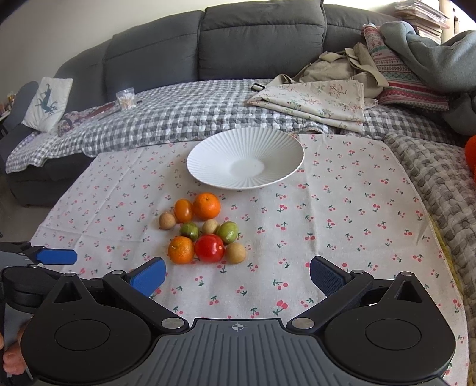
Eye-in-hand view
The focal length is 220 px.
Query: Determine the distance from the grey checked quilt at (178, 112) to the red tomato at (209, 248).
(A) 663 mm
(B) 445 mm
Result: B
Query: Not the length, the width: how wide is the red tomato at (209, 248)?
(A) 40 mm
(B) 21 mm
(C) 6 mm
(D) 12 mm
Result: A
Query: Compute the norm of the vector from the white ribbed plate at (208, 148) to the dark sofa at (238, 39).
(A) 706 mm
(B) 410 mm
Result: A
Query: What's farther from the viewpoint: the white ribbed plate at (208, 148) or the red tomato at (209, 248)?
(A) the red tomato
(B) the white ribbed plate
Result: B
